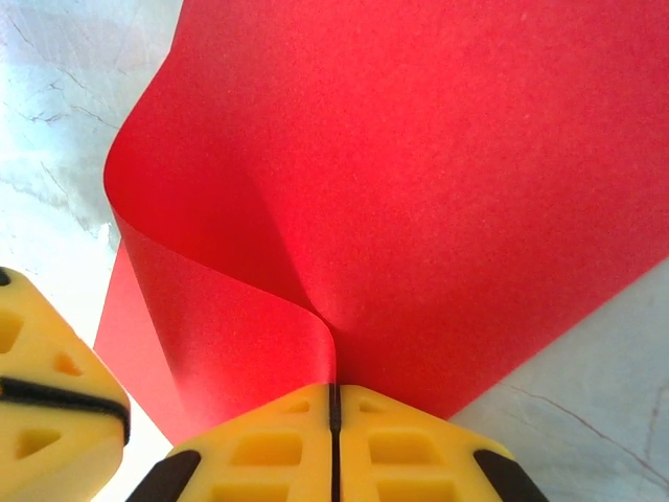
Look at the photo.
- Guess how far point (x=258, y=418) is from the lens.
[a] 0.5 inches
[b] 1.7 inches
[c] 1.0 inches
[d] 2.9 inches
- d
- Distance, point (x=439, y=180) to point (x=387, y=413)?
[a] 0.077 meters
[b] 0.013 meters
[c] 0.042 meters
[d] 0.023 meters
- c
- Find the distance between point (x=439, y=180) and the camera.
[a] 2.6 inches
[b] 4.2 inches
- a
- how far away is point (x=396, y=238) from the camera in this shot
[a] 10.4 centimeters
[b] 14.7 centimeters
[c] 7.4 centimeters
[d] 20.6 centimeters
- c
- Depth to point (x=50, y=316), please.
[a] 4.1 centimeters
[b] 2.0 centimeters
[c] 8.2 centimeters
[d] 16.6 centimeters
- c
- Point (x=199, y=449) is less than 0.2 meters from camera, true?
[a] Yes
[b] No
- a
